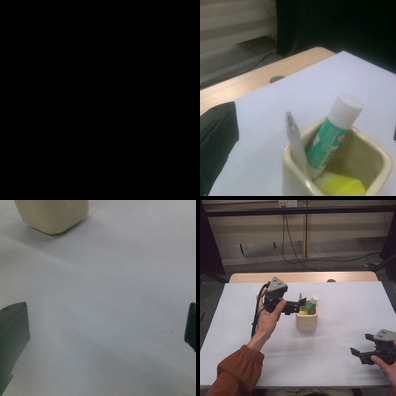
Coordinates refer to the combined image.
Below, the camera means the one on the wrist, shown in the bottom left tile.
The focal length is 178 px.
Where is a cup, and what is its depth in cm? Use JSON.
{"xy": [53, 213], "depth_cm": 21.1}
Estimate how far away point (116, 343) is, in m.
0.14
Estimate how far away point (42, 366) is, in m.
0.13
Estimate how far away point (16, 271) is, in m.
0.20
